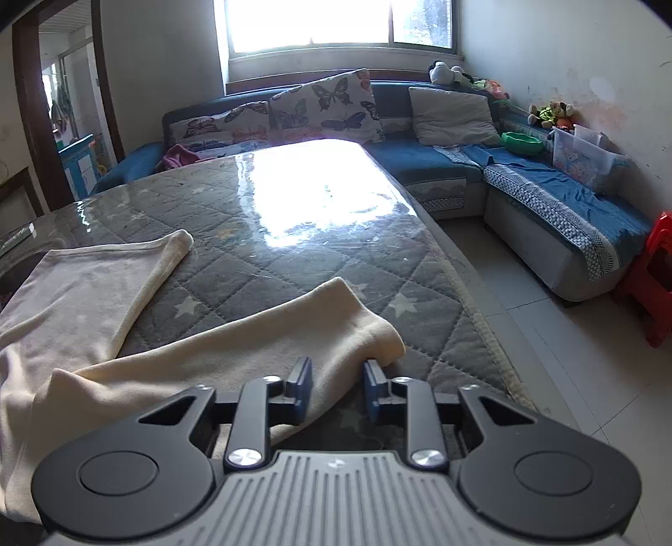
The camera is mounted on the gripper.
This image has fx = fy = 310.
Between point (x=421, y=186) and the blue sofa at (x=525, y=185), the lens is nearest to the blue sofa at (x=525, y=185).
Seen from the camera, point (x=471, y=139) lies at a depth of 5 feet.
A straight line from the blue sofa at (x=525, y=185) to point (x=513, y=103) would be 4 feet long.
In camera coordinates, point (x=255, y=101) has a depth of 5 feet.
The z-distance from the camera to point (x=513, y=103) is 6 feet.
The camera sees point (x=120, y=129) at a depth of 5 feet.
The estimated distance from point (x=421, y=186) to point (x=434, y=116) is 2 feet.
